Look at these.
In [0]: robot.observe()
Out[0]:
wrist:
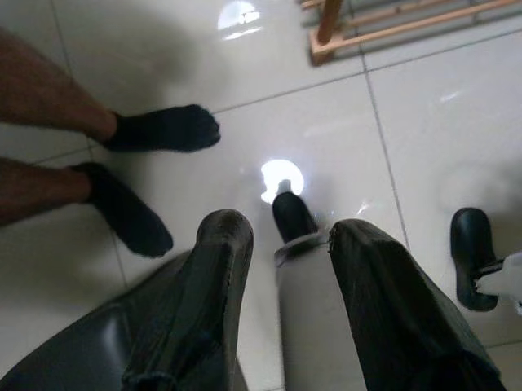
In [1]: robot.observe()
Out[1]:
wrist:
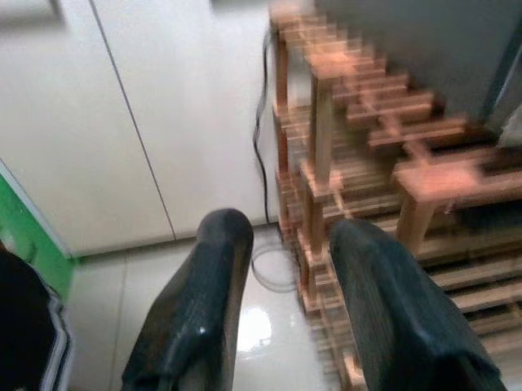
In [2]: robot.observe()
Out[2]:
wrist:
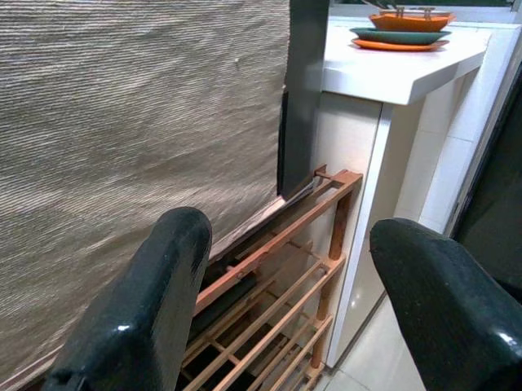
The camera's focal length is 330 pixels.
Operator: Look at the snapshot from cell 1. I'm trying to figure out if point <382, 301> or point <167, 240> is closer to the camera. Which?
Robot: Point <382, 301>
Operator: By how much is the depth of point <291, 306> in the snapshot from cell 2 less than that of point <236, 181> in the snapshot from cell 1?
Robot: 232mm
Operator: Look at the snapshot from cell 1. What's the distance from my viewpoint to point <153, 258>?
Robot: 950mm
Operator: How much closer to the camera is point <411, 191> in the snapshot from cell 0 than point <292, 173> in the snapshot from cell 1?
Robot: 157mm
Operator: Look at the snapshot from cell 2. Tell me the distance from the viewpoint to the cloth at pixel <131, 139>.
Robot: 218mm
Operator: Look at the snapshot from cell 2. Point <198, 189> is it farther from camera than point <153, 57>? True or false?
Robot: True
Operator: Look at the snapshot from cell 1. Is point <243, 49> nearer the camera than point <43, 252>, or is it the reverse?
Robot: Point <243, 49>
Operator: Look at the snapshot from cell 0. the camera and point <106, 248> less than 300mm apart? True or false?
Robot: False
